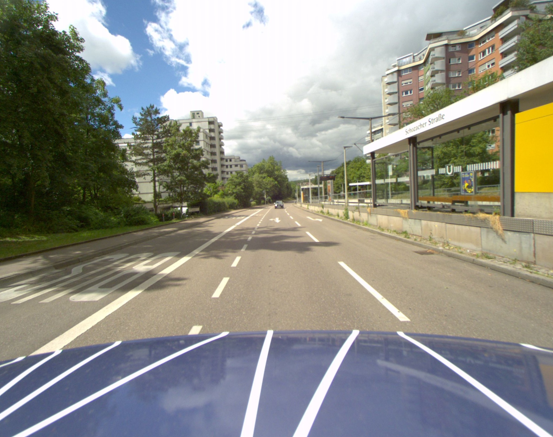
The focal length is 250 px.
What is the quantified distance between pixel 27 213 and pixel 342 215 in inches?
749

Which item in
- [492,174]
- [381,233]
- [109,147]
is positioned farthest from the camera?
[109,147]

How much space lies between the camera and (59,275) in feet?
20.7

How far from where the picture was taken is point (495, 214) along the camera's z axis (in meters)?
5.57

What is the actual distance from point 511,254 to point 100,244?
1294 cm

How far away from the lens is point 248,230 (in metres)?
14.2

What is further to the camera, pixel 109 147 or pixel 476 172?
pixel 109 147

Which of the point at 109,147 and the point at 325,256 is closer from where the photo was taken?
the point at 325,256

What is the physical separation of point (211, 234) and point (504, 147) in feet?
38.5

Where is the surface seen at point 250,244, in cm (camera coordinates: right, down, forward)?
(-106, 98, 996)

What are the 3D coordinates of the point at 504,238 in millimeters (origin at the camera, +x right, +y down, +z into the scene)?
(4781, 412, 5481)

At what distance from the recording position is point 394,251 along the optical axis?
25.7ft

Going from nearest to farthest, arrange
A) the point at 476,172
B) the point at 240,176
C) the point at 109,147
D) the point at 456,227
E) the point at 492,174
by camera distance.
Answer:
the point at 492,174, the point at 476,172, the point at 456,227, the point at 109,147, the point at 240,176

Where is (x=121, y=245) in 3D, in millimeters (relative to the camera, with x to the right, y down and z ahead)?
(-6085, 1048, 9832)

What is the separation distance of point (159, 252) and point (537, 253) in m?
9.93

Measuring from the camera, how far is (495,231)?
5620mm

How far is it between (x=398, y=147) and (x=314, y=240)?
16.6 feet

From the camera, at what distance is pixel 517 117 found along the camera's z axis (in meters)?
6.04

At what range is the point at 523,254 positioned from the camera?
5.11m

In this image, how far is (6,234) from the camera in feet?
38.7

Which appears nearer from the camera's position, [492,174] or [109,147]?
[492,174]

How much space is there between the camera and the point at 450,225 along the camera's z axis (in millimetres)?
7075

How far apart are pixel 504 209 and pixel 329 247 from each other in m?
4.60
